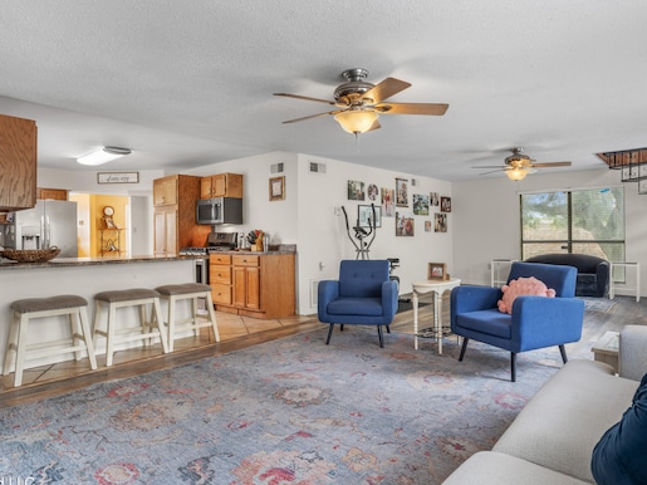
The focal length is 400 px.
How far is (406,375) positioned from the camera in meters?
3.31

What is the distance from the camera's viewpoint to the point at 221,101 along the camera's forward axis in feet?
11.9

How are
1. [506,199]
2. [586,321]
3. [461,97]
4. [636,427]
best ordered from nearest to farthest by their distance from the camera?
[636,427] < [461,97] < [586,321] < [506,199]

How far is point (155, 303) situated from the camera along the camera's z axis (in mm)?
3963

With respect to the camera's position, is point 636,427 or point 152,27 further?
point 152,27

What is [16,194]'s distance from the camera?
362cm

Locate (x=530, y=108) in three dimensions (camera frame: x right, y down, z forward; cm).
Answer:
(201, -130, 390)

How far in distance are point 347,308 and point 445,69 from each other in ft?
7.91

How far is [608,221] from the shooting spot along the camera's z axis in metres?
7.45

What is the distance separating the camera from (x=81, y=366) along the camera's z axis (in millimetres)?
3633

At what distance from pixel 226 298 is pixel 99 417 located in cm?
355

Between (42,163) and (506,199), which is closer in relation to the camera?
(42,163)

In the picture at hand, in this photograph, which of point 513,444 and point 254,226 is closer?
point 513,444

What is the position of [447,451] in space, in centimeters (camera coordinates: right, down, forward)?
(66, 110, 214)

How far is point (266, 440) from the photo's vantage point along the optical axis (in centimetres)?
228

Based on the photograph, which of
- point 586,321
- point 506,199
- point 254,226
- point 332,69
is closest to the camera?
point 332,69

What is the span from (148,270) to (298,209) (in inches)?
87.1

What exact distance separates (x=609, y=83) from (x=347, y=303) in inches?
118

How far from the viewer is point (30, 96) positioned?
344 centimetres

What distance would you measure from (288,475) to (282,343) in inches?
93.6

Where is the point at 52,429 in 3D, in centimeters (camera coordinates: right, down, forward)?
(-162, 112, 244)

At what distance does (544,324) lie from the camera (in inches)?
125

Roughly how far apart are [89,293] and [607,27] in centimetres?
461
